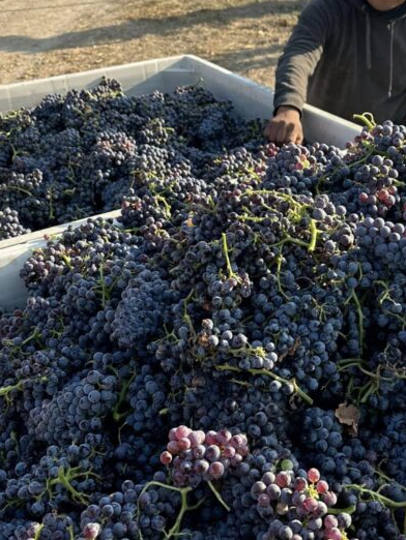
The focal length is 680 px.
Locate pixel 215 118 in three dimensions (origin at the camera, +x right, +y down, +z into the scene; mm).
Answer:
(66, -764, 3380)

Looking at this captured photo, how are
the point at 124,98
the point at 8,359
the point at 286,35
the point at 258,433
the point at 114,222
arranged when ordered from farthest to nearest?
the point at 286,35
the point at 124,98
the point at 114,222
the point at 8,359
the point at 258,433

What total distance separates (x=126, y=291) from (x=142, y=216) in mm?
640

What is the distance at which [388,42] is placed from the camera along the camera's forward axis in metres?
3.45

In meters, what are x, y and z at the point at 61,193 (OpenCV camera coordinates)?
(-0.61, -0.33, 2.99)

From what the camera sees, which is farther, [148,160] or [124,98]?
[124,98]

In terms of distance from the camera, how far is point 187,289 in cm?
163

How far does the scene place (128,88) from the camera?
411 centimetres

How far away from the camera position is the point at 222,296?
1.50 m

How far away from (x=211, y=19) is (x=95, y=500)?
36.6ft

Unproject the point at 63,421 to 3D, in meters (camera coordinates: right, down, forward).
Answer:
(-0.30, 0.33, 1.53)

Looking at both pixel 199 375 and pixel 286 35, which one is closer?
pixel 199 375

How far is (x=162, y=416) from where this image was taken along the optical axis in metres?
1.54

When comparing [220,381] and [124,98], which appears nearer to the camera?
[220,381]

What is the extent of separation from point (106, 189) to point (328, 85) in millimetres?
1533

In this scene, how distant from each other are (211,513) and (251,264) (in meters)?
0.55

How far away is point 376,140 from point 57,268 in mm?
1012

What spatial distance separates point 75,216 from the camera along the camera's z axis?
291 cm

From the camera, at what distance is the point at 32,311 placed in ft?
6.38

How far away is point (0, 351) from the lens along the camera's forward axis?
189cm

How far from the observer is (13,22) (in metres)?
12.2

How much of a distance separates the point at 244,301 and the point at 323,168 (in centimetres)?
67

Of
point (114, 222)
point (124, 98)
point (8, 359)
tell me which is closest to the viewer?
point (8, 359)
